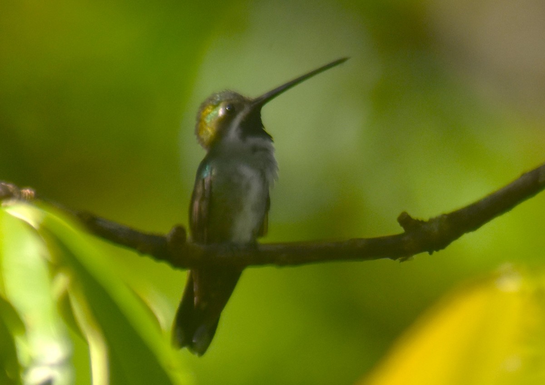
### In this picture, how far from the camera is the hummingbird, in centimetres?
29.2 cm

### Estimate the distance that separates the point at (309, 190) and the point at (286, 62). I need it in centimetres.
5.7 cm

### What is the distance between the camera and the point at (309, 190), in centimetres?
39.0 cm

### Length of the straight line joining the point at (446, 222) and the hummingbird at (226, 201), in centimetres?
9.4 cm

### The point at (446, 222): less than 40 cm from camera?
yes

